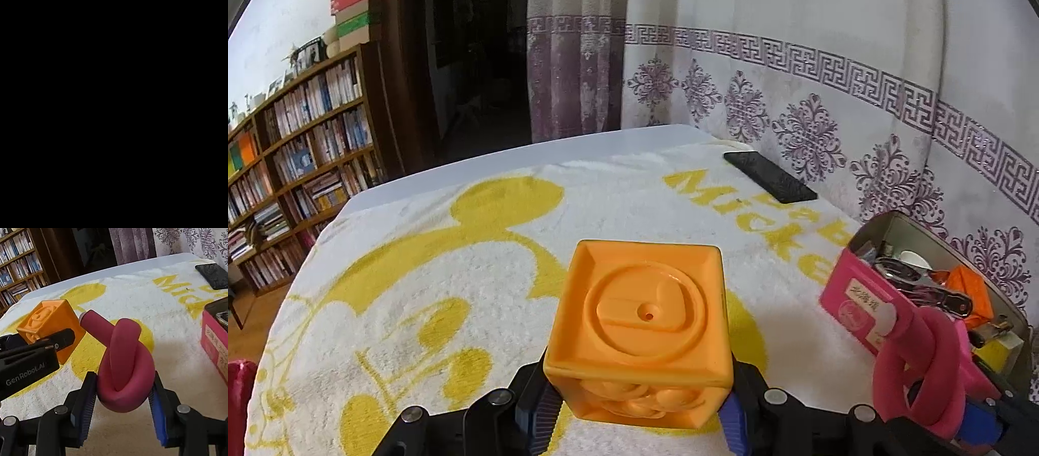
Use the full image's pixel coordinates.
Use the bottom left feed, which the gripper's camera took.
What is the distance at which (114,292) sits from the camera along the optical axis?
0.45 metres

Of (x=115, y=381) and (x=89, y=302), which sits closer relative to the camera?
(x=115, y=381)

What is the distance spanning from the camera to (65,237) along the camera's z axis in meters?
1.96

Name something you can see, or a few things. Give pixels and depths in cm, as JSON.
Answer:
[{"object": "knotted pink foam tube", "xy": [122, 365], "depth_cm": 10.8}]

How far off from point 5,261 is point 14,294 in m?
0.42

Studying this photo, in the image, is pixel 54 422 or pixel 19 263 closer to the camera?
pixel 54 422

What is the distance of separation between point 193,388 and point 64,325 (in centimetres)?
16.4

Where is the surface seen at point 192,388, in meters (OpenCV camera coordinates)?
(0.090, 0.055, 0.184)

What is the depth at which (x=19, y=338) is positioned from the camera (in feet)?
0.63

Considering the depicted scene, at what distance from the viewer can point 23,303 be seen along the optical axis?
623mm

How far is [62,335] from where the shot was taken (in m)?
0.18

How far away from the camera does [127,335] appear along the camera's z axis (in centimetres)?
11.2

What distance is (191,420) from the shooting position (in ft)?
0.23

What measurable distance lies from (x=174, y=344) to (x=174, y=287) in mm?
201

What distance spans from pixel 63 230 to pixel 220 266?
2.15 m

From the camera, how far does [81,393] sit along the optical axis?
0.315 ft

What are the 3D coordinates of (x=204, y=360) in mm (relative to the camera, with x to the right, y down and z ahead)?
(119, 26, 207)

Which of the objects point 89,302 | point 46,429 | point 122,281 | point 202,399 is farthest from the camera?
point 122,281
